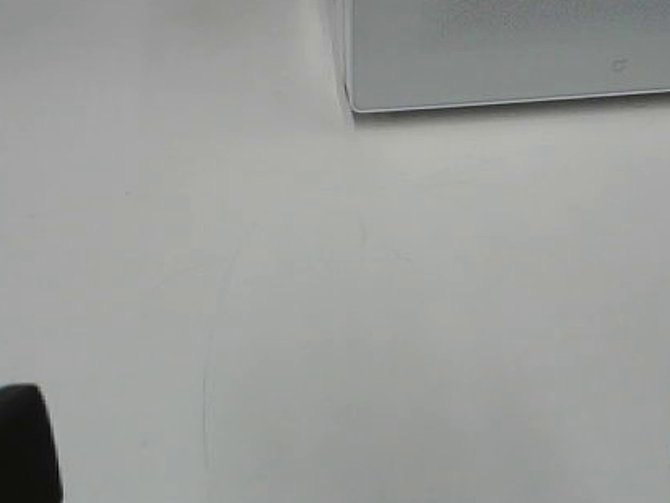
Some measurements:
How far are the microwave at (x=618, y=0) and the spot at (x=226, y=277) from each other?
(A) 0.198m (B) 0.292m
B
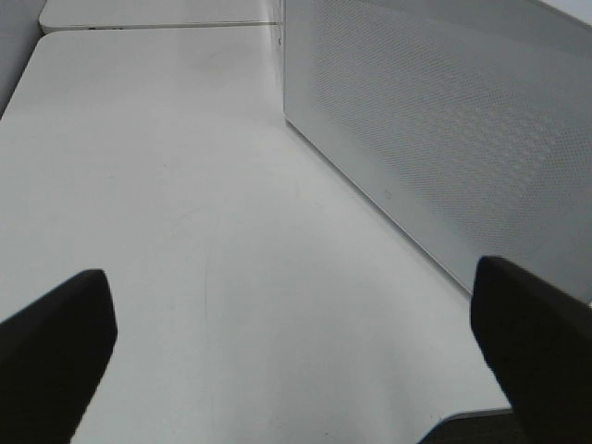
How far are the spot at (x=102, y=206) and the perforated panel at (x=443, y=120) from each other?
(A) 0.693m (B) 0.341m (C) 0.486m
B
